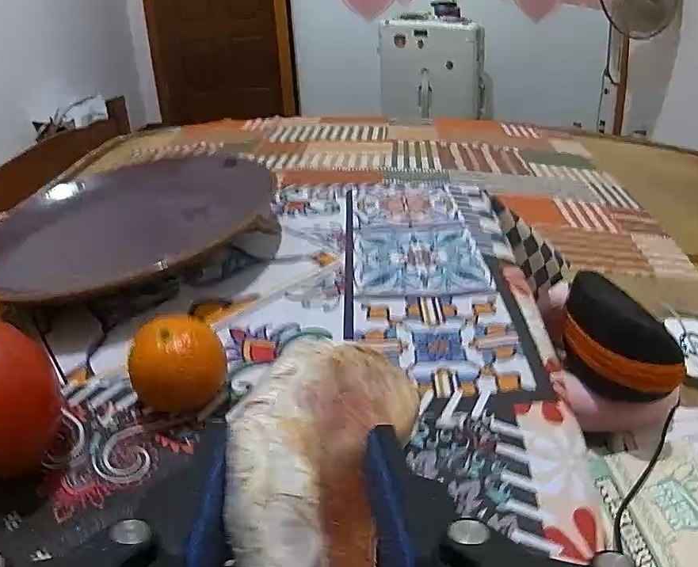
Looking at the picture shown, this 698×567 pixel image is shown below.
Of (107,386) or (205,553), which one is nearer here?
(205,553)

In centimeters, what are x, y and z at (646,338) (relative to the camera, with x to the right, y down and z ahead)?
(22.3, 3.6, 31.6)

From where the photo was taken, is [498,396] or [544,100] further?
[544,100]

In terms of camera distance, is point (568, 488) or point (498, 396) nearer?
point (568, 488)

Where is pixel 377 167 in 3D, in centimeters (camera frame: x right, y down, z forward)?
(5.8, -22.6, 93.9)

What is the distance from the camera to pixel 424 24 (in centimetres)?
154.3

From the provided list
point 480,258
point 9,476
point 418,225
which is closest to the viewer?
point 9,476

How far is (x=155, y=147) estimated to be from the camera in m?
1.173

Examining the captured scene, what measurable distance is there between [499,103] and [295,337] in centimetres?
210.5

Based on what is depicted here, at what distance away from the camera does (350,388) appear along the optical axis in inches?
4.87

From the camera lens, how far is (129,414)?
0.152 m

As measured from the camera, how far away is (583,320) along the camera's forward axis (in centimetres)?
36.7

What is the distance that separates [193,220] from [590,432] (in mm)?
338

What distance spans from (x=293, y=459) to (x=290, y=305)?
116 mm

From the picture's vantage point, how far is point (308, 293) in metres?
0.219

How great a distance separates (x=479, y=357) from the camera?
0.581 feet

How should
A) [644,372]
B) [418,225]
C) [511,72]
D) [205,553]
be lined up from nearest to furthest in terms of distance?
[205,553] → [418,225] → [644,372] → [511,72]

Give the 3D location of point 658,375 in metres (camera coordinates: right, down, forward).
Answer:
(0.231, 0.062, 0.305)

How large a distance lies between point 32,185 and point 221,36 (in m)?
1.936

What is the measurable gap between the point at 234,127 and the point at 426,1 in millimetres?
1146

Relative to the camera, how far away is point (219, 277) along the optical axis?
0.233m

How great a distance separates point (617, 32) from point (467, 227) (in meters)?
1.860

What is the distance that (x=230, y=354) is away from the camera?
0.603 ft
